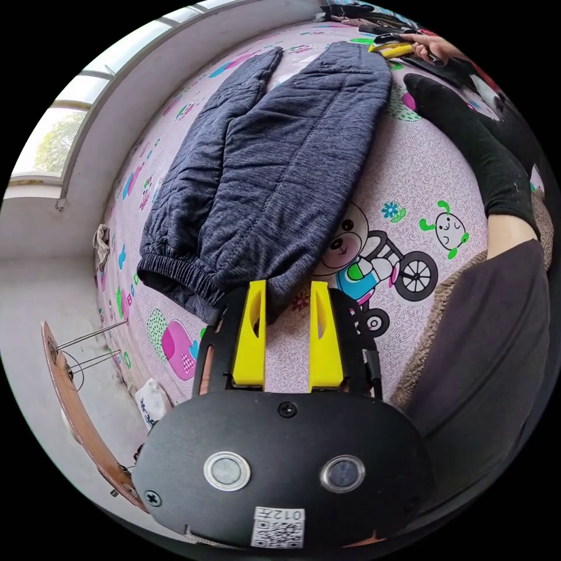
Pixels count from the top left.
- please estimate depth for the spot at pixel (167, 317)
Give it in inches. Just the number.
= 14.7
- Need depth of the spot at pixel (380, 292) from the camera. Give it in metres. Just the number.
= 0.190
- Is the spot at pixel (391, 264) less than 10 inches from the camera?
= yes
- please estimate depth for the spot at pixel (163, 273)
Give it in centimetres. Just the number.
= 26.2
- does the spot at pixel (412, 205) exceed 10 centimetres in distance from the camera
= yes
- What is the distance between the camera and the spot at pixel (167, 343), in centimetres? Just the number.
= 38.1
